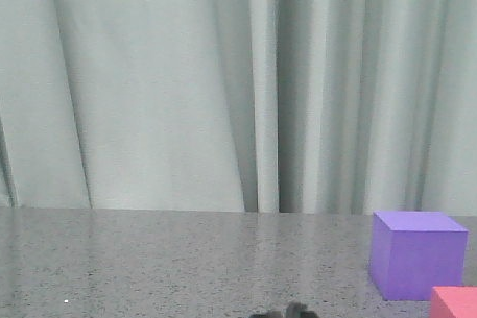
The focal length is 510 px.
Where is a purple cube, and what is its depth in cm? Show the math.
Location: (419, 247)
Edges: (371, 255), (464, 256)
Apparent size = √((464 - 371)² + (256 - 255)²) = 93 px
Actual size ≈ 7.7 cm
Distance from the camera = focal length × actual size / apparent size = 510 × 7.7 / 93 = 42.2 cm
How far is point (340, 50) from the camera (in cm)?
62.6
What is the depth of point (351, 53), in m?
0.640
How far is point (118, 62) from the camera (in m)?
0.614
